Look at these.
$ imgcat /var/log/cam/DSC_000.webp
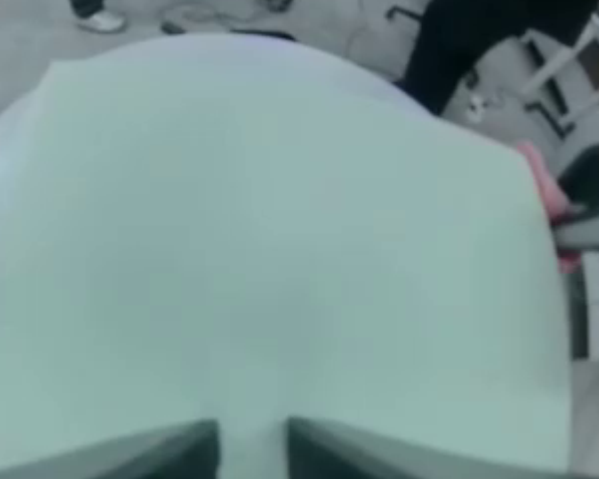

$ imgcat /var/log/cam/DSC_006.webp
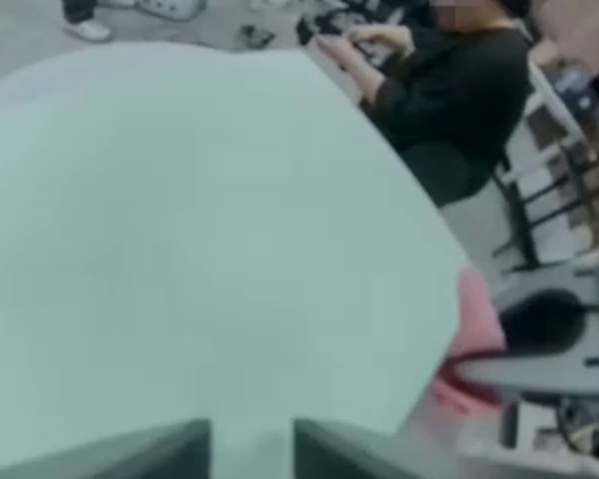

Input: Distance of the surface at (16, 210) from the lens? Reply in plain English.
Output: It's about 3.5in away.
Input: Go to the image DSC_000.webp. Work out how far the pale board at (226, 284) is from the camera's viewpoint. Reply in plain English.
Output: Maybe 5.0in.
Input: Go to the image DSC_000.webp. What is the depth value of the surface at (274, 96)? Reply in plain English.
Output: 6.4in, roughly.
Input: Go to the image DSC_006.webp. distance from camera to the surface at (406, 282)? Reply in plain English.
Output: 6.4in or so.
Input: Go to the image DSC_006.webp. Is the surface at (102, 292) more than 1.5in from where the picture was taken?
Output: Yep
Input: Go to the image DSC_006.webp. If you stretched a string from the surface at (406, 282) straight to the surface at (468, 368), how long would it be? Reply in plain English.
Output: roughly 2.7in
